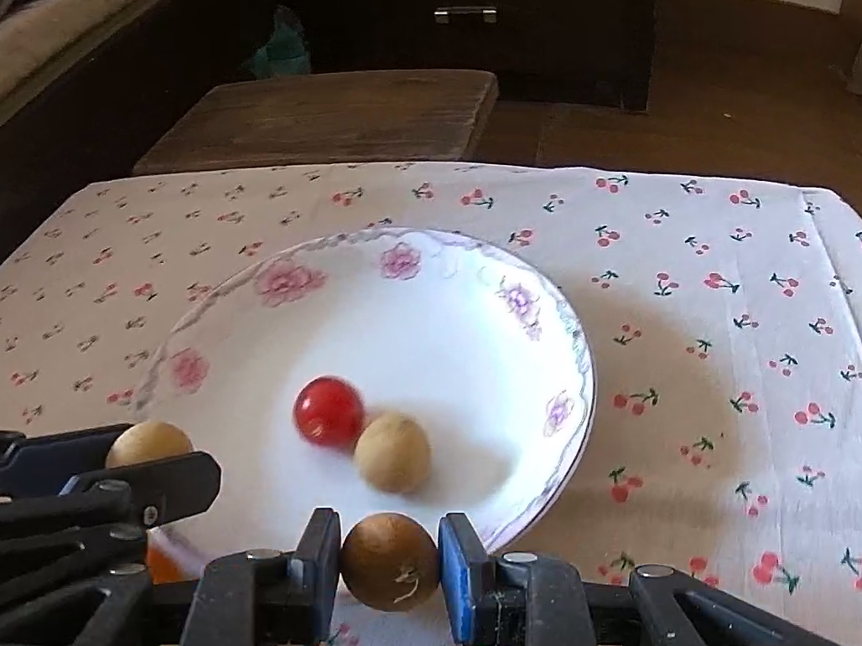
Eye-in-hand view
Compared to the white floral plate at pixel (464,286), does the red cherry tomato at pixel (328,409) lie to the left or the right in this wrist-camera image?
Left
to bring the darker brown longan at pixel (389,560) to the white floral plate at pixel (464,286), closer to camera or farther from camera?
Farther
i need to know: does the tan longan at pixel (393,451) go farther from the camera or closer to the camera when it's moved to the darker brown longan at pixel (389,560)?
Closer
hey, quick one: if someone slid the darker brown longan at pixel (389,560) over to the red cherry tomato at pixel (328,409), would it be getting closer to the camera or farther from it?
Farther
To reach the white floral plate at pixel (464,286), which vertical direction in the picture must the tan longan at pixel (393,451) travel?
Up
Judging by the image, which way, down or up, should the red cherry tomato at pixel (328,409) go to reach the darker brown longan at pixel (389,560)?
Down
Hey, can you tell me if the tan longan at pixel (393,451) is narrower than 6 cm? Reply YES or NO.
YES
